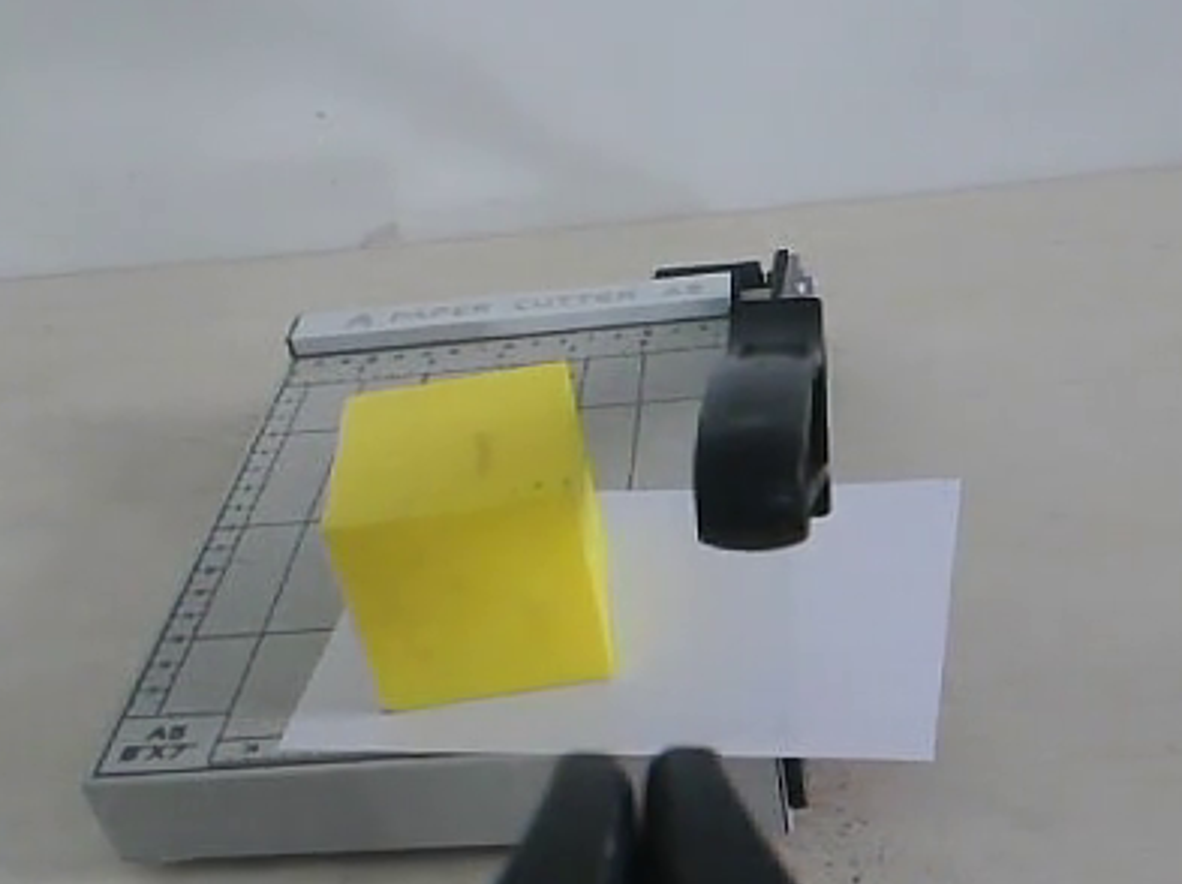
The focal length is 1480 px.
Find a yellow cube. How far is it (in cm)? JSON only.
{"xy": [458, 521], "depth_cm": 34.5}
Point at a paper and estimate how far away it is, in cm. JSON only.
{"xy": [792, 650], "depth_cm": 37.4}
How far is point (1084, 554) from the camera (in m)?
0.444
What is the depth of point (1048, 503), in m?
0.466
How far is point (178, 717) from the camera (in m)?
0.391
